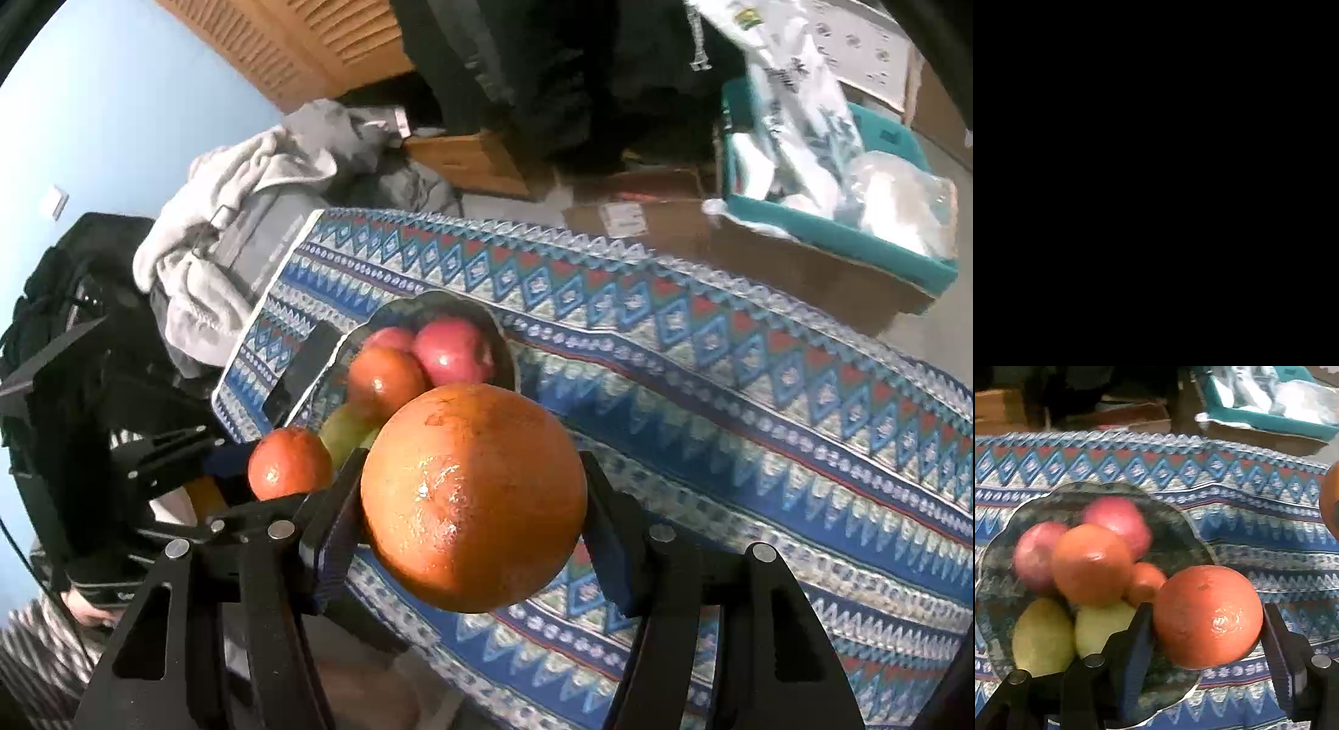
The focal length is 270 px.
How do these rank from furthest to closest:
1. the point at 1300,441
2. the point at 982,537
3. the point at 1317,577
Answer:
1. the point at 1300,441
2. the point at 1317,577
3. the point at 982,537

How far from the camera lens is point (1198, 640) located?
9.4 centimetres

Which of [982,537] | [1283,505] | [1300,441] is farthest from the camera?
[1300,441]

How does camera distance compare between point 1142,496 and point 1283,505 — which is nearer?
point 1142,496

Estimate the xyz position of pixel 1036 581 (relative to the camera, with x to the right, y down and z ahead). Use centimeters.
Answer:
(-11.4, 3.1, 23.5)

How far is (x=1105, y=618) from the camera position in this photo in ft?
0.72

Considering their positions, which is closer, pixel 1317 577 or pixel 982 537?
pixel 982 537

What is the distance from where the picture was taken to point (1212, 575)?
4.18 inches

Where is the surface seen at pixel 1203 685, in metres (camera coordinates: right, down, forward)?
(0.042, 0.141, 0.251)

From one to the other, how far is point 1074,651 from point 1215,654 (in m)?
0.17

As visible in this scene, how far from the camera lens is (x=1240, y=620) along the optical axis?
0.10 meters

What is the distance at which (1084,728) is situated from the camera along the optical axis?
0.05 meters

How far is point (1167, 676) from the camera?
0.838ft

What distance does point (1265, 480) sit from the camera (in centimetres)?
35.9

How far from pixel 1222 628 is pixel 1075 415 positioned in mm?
778

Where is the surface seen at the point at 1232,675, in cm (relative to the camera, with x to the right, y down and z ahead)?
(7.1, 13.0, 24.4)

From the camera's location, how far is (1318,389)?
46.2cm

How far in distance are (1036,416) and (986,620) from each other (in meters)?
0.69

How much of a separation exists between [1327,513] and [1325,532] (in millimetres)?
286

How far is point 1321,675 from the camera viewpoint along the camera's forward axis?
0.06 metres

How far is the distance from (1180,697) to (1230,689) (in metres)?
0.07

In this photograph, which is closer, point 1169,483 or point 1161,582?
point 1161,582

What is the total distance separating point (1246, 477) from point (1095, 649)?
288 millimetres
